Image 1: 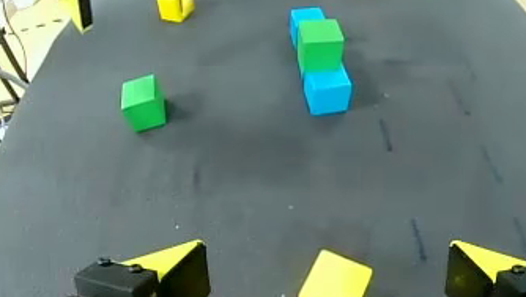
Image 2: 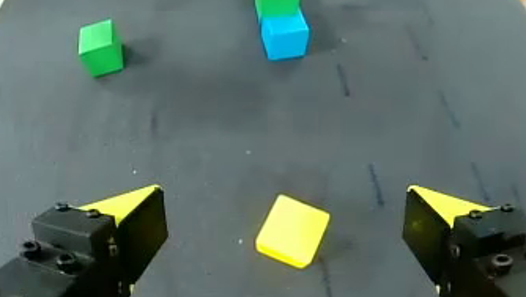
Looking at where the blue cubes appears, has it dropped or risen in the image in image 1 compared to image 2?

Dropped.

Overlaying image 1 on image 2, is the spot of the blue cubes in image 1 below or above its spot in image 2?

Below.

